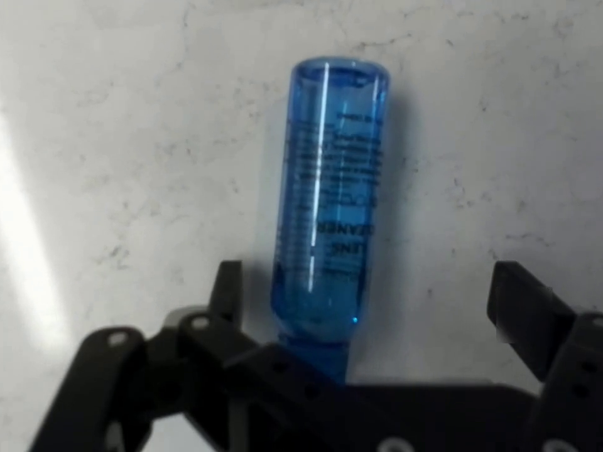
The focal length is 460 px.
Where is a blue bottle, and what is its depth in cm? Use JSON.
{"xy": [330, 201], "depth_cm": 13.8}
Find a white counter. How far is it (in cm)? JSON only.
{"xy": [532, 126], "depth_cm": 17.0}
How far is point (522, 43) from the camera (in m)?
0.17
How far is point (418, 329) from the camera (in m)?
0.17
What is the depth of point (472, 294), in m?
0.17
